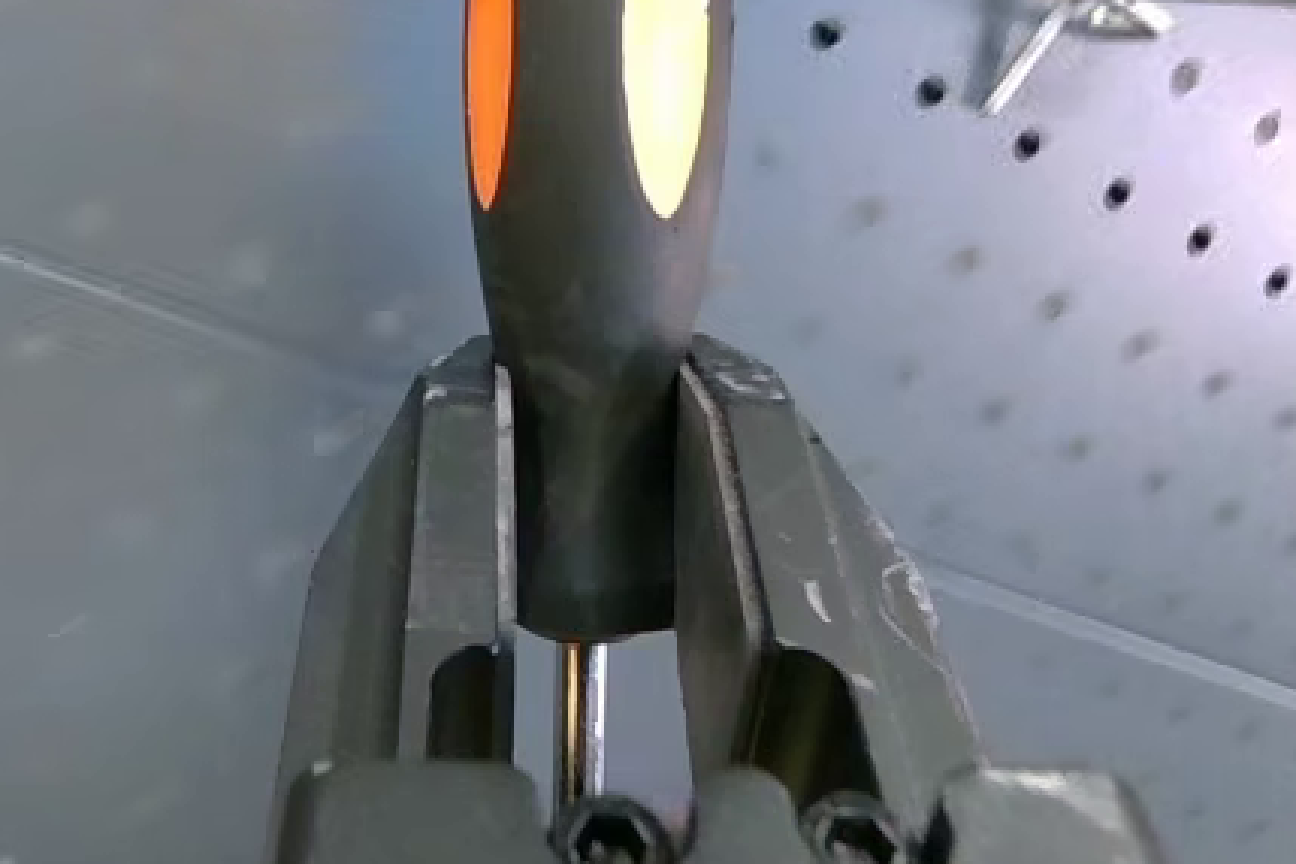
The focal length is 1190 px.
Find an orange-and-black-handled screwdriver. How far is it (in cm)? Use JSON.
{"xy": [596, 101], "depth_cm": 10.6}
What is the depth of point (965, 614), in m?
0.252
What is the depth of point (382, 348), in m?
0.198
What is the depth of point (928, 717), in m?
0.075
